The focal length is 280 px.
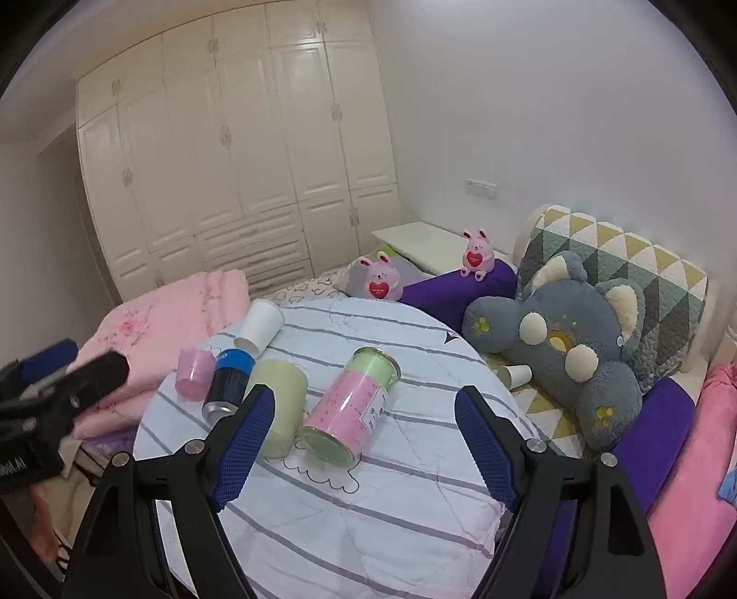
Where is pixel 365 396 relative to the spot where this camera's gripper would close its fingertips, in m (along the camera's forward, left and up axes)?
(0.161, 0.000, -0.049)

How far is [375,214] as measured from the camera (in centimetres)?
212.3

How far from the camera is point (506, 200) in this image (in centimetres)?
111.3

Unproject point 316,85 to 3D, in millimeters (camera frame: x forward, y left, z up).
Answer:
(1485, 328, 1611)

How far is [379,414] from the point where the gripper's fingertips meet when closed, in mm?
183

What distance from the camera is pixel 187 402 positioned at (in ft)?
1.258

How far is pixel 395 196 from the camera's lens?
6.911 feet

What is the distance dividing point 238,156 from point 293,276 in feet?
3.293

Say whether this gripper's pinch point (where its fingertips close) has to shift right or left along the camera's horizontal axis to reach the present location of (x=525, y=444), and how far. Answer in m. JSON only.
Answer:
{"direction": "right", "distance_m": 0.049}

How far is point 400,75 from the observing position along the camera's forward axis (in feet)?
4.505

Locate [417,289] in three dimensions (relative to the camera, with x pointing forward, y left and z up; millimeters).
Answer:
(856, -163, 79)

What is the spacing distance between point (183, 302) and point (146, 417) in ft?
3.151

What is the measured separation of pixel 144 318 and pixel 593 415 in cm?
168.3

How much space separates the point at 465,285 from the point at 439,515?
0.752m

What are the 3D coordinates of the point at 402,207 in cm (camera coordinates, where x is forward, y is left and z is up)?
(210.8, -30.8, 85.0)

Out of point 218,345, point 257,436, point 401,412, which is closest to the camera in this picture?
point 257,436

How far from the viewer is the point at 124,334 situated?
36.68 inches

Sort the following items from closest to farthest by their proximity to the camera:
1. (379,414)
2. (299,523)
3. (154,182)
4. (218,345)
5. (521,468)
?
1. (521,468)
2. (299,523)
3. (379,414)
4. (218,345)
5. (154,182)

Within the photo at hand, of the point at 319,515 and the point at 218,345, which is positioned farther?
the point at 218,345

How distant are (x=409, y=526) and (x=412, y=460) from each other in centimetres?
7.6

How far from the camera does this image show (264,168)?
1679 millimetres

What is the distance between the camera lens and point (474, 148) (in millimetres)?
1161

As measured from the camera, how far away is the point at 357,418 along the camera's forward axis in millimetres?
270

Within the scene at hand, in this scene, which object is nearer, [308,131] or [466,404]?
[466,404]

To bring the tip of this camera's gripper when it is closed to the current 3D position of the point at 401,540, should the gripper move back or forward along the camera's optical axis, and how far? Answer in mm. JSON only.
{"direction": "forward", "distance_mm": 66}

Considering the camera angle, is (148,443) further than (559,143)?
No

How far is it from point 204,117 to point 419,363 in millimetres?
2028
